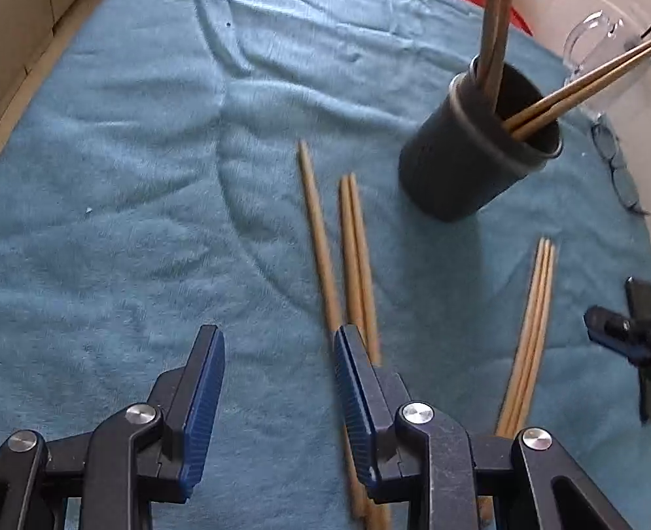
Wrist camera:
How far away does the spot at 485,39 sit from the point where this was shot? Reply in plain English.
It's roughly 17.7cm from the lens.
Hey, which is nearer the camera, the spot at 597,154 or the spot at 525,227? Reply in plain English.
The nearer one is the spot at 525,227.
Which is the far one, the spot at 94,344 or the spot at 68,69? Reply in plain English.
The spot at 68,69 is the more distant one.
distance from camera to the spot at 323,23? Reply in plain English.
It's roughly 33.6cm from the lens.
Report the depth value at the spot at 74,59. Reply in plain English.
Somewhere near 23.1cm.
